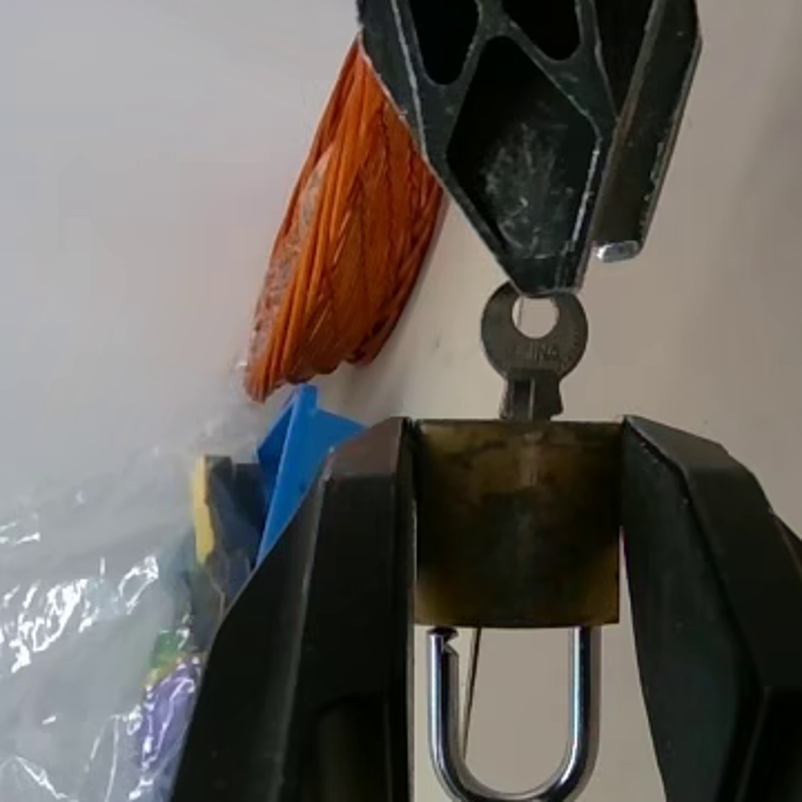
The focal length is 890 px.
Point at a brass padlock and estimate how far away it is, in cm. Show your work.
Position in the image: (515, 524)
Edges: (515, 629), (518, 425)
Size in the image = sqrt((518 - 515)^2 + (629 - 425)^2) = 204 px
Physical size ≈ 2.5 cm
Distance = focal length * physical size / size in the image = 890 * 2.5 / 204 = 10.9 cm
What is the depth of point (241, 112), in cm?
76.2
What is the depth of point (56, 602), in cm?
50.4
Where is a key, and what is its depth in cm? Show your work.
Position in the image: (533, 350)
Edges: (485, 347), (577, 363)
Size in the image = sqrt((577 - 485)^2 + (363 - 347)^2) = 93 px
Physical size ≈ 1.2 cm
Distance = focal length * physical size / size in the image = 890 * 1.2 / 93 = 11.5 cm
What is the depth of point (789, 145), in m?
0.21
